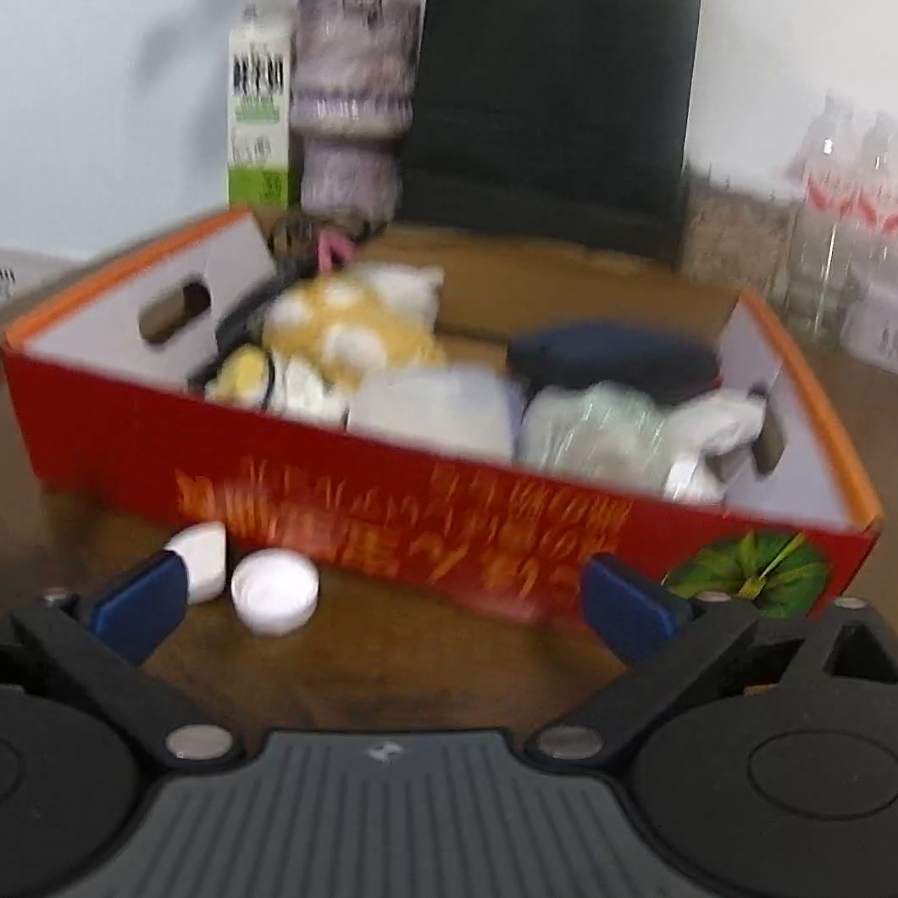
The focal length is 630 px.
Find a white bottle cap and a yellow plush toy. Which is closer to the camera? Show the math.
White bottle cap: at (275, 586), depth ≈ 20.8 cm
Yellow plush toy: at (336, 322), depth ≈ 30.2 cm
Comparison: 20.8 < 30.2
Answer: white bottle cap
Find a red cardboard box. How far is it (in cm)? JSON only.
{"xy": [111, 418], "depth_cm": 21.2}
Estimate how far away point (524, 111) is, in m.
0.511
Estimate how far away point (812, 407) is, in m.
0.220
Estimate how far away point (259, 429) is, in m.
0.192
